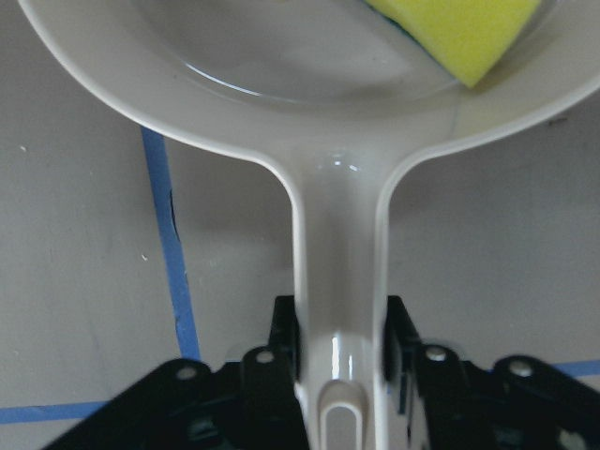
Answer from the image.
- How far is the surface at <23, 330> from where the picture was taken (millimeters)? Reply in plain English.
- Relative to the camera, the surface at <23, 330> sits at a depth of 233 millimeters.
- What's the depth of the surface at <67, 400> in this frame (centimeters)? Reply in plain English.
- Looking through the camera, the surface at <67, 400> is about 24.4 centimeters away.
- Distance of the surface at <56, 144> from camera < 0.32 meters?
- Yes
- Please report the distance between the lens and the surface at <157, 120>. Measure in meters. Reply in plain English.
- The surface at <157, 120> is at a depth of 0.143 meters.
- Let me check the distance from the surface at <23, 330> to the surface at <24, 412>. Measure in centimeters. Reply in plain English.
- The surface at <24, 412> lies at a distance from the surface at <23, 330> of about 5.1 centimeters.
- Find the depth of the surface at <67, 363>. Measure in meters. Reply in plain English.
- The range from the camera to the surface at <67, 363> is 0.239 meters.
